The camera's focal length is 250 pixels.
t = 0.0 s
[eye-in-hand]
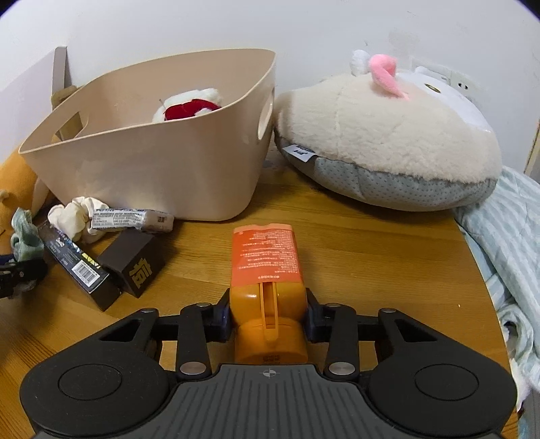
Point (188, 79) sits 29.5 cm from the camera.
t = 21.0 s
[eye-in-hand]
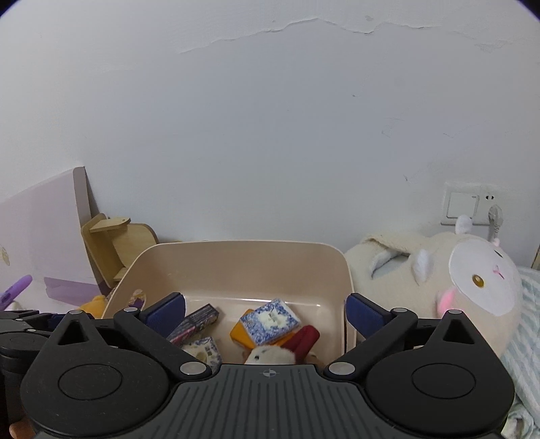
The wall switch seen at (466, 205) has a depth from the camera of 39.5 cm.
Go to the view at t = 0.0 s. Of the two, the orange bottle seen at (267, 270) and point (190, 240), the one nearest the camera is the orange bottle seen at (267, 270).
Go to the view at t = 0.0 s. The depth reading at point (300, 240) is 22.0 cm.
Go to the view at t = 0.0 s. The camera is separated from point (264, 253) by 12.3 cm.
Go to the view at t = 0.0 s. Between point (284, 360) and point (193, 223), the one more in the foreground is point (284, 360).
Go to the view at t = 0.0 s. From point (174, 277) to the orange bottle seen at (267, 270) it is 10.8 cm.
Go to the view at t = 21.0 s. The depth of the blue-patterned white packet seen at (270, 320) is 30.6 cm.
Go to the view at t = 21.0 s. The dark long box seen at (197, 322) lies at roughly 33.4 cm from the camera.
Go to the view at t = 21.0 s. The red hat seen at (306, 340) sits 25.1 cm from the camera.
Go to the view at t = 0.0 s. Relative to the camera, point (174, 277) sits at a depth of 19.0 cm.
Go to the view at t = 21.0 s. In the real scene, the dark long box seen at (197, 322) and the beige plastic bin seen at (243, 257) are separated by 11.5 cm, point to point.
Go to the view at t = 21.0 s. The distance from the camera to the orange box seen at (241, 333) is 31.7 cm.
